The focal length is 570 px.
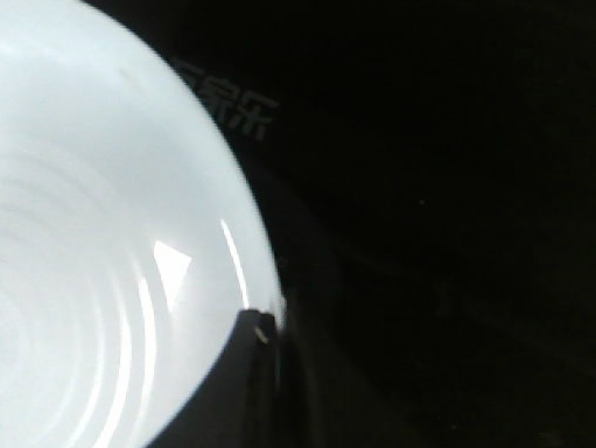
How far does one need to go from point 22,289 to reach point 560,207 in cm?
15.2

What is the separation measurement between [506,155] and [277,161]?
0.07 meters

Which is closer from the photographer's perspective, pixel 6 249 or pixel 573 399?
pixel 6 249

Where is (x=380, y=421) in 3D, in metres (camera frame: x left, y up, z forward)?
(-0.010, -0.025, 0.076)

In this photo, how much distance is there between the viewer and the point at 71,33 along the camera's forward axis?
128 millimetres

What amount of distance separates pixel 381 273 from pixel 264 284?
0.242 feet

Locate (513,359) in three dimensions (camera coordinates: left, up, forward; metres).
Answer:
(-0.063, -0.039, 0.175)

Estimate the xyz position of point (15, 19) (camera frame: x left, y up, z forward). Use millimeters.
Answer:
(65, 47, 129)

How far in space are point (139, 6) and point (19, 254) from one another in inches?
4.52

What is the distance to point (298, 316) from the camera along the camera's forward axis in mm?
107

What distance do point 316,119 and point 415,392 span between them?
9.2cm

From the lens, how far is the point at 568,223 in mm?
177

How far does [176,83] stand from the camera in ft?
0.41

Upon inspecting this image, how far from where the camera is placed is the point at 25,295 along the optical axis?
13.7 centimetres

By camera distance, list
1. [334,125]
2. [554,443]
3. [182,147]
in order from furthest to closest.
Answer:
[334,125], [554,443], [182,147]

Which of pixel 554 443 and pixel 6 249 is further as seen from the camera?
pixel 554 443

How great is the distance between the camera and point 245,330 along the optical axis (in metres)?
0.10

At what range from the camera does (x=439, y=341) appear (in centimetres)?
17.8

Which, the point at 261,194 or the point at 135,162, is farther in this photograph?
the point at 261,194

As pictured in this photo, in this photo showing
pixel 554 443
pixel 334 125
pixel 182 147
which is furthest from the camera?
pixel 334 125

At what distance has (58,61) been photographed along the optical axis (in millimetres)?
131

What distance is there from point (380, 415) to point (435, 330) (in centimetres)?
10.6

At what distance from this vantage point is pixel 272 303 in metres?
0.12
